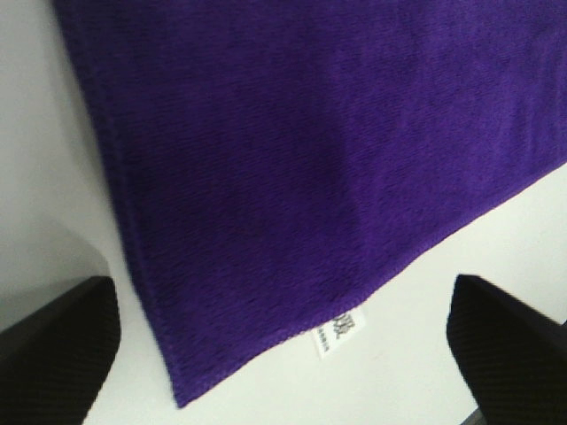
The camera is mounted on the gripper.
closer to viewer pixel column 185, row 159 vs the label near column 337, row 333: Pixel column 185, row 159
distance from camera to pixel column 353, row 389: 0.18 m
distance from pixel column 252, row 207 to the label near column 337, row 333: 0.07 m
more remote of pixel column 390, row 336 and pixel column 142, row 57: Pixel column 390, row 336
